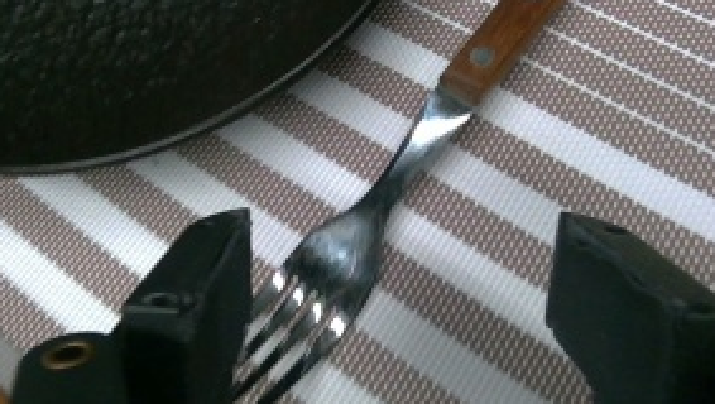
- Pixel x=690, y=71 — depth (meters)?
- I'd say 0.158 m.
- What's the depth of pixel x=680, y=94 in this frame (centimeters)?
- Depth: 15.6 cm.
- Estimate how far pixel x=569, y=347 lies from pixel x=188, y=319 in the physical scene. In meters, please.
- Around 0.065 m, point to point.
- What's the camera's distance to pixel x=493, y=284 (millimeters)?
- I'd estimate 141 mm.
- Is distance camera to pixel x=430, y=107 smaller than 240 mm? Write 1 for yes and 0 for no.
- 1
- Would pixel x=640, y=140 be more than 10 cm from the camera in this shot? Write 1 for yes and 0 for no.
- 1
